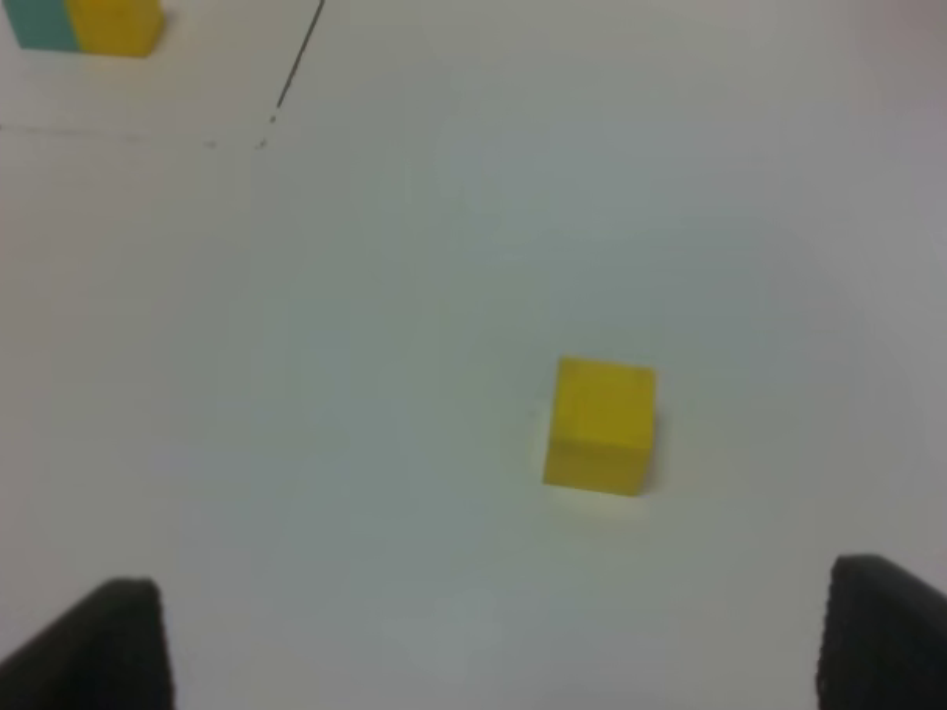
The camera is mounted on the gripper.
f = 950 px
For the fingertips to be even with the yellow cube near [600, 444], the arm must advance 23.6 centimetres.
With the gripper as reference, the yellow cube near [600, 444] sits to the right.
